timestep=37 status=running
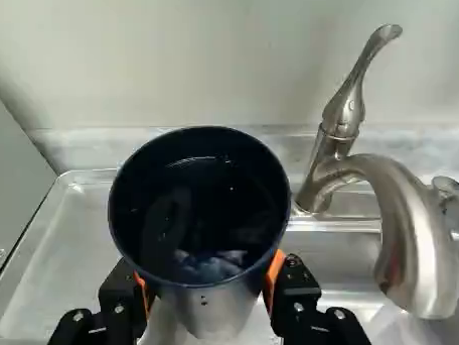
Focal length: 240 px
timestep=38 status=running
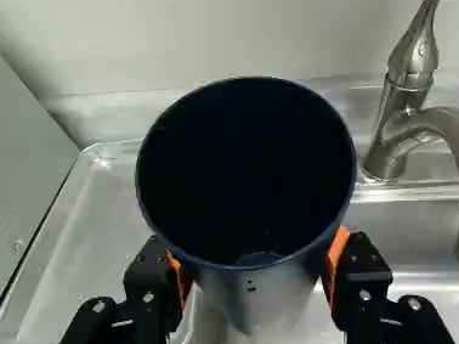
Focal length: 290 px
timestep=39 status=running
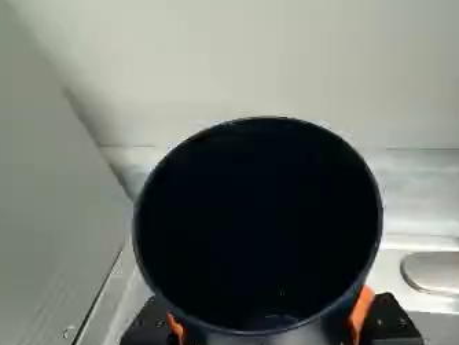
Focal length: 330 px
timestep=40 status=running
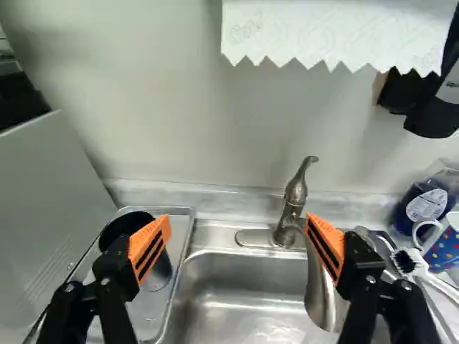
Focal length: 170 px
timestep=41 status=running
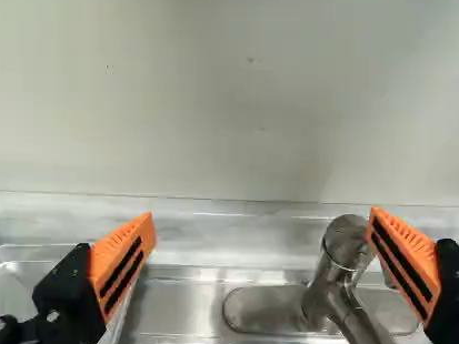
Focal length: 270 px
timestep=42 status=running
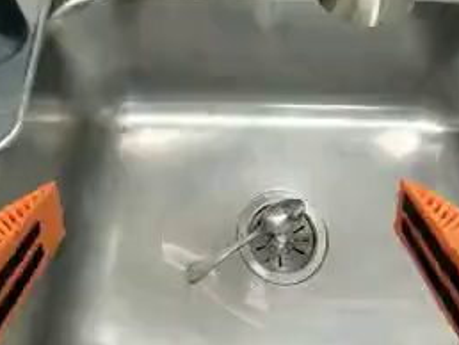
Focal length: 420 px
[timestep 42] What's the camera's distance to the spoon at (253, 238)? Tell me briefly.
Close to 52.5 cm.

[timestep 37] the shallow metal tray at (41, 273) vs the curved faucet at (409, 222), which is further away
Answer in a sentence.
The shallow metal tray is the more distant one.

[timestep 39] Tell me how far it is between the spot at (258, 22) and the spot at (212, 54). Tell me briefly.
~5.9 cm

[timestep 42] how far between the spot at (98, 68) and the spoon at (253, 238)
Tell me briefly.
27.4 cm or so.

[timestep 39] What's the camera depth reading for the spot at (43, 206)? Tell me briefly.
Roughly 32.2 cm from the viewpoint.

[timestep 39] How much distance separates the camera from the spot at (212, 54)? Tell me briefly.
Roughly 36.4 cm from the viewpoint.

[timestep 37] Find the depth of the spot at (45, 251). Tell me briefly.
About 35.4 cm from the camera.

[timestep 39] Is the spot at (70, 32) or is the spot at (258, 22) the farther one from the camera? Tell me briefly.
The spot at (70, 32), by depth.

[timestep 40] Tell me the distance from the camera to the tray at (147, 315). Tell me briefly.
Somewhere near 32.0 cm.

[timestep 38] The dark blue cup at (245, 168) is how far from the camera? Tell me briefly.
Somewhere near 16.3 cm.

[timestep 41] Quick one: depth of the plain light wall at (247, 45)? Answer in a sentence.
It's 22.7 cm away.

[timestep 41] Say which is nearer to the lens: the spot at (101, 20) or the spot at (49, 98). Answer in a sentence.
The spot at (101, 20) is in front.

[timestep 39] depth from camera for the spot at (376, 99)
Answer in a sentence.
Its depth is about 34.6 cm.

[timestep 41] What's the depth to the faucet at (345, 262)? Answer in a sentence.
The faucet at (345, 262) sits about 23.8 cm away.

